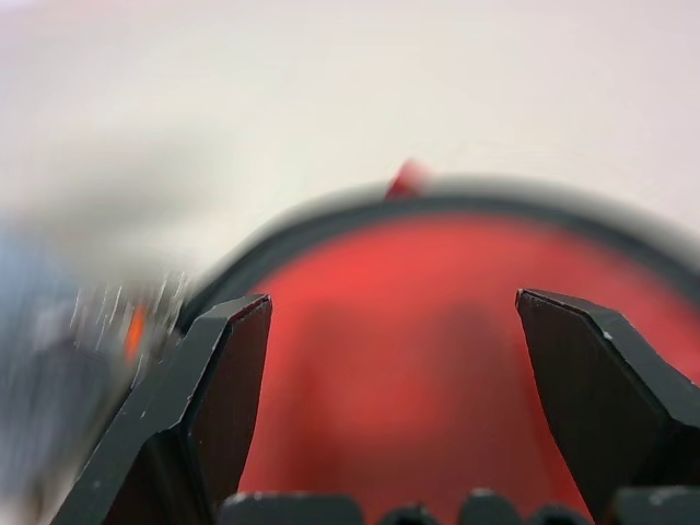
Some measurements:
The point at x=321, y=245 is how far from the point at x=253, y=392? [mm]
~71 mm.

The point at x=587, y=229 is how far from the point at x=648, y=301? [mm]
~30 mm.

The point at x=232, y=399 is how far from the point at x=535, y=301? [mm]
~68 mm.

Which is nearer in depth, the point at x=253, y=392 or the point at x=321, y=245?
The point at x=253, y=392.

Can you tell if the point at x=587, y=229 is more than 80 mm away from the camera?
Yes.

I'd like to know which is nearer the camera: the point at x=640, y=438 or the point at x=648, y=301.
The point at x=640, y=438.

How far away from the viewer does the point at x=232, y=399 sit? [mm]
~73 mm.

